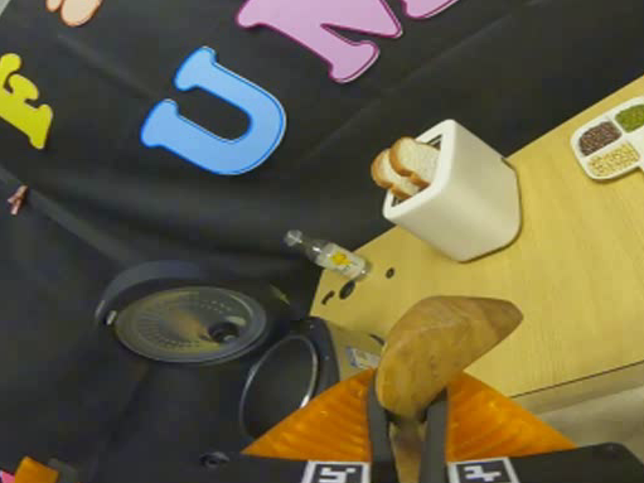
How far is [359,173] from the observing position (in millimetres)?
820

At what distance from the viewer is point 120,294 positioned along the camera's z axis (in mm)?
376

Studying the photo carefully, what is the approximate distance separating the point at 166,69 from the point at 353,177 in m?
0.512

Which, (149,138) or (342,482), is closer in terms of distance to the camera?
(342,482)

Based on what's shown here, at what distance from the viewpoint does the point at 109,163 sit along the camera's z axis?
0.894m

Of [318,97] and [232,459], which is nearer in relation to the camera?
[232,459]

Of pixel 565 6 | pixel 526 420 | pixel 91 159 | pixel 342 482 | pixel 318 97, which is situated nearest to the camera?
pixel 342 482

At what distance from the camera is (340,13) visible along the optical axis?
552 mm

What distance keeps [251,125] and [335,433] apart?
2.515 feet

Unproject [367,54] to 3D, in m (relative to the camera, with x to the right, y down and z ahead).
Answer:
(0.065, -0.382, 0.609)

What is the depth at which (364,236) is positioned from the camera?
959 millimetres

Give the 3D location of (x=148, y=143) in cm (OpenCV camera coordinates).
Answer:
(-44.3, -26.5, 83.1)

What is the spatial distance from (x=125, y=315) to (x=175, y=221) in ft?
1.922

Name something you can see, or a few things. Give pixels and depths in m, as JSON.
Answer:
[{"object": "white toaster", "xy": [463, 197], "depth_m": 0.455}, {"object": "wooden spoon", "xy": [442, 339], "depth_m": 0.107}, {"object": "cooker", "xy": [192, 324], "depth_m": 0.492}, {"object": "small bottle", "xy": [327, 255], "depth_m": 0.779}]

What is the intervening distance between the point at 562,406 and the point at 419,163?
1.221 feet

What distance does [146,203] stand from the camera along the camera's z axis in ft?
3.026

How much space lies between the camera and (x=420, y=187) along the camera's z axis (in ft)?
1.611

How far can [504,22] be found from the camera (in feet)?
1.629
